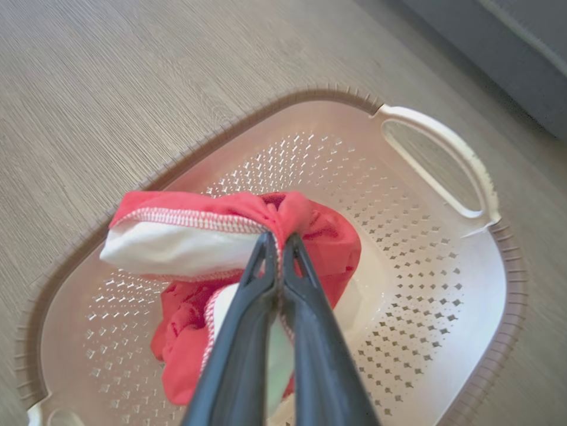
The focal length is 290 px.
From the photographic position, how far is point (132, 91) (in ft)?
1.203

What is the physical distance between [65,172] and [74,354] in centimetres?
24.0

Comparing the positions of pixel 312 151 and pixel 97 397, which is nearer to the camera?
pixel 97 397

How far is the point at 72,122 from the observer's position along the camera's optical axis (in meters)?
0.351

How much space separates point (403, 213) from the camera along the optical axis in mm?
264

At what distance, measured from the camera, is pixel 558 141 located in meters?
0.406

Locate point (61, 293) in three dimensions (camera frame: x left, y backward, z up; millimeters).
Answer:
(130, -170, -47)

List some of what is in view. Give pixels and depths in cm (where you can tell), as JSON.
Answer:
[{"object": "cream laundry basket", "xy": [426, 284], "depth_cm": 27.0}, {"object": "red clothing", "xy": [325, 243]}, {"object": "wooden floor", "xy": [30, 118], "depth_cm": 34.8}]

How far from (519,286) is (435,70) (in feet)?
1.153

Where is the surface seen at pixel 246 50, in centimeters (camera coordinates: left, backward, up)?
(5.2, -39.4, 22.6)

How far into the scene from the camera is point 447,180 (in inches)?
14.68

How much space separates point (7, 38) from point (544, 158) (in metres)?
0.765

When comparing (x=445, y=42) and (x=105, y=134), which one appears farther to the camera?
(x=445, y=42)

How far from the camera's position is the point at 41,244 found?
318 mm

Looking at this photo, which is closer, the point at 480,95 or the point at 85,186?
the point at 85,186

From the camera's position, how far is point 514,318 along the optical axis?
0.181 meters

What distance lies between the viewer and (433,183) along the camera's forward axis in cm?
21.6

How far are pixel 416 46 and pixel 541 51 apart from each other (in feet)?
0.565
